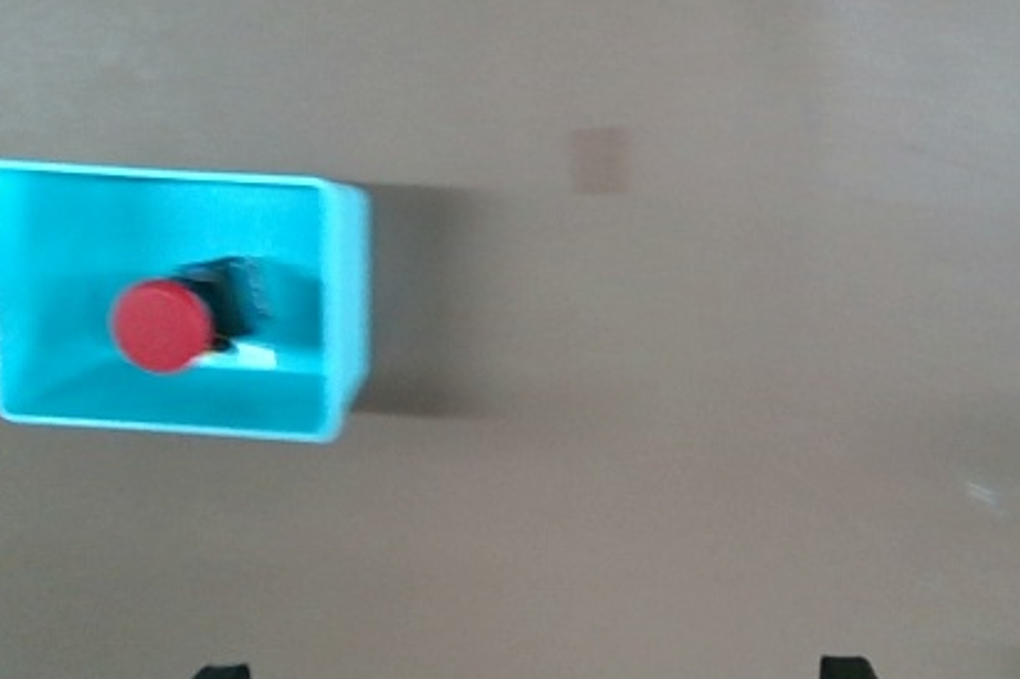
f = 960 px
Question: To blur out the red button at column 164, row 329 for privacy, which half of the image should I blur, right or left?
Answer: left

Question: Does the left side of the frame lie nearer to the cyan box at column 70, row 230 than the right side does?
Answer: yes

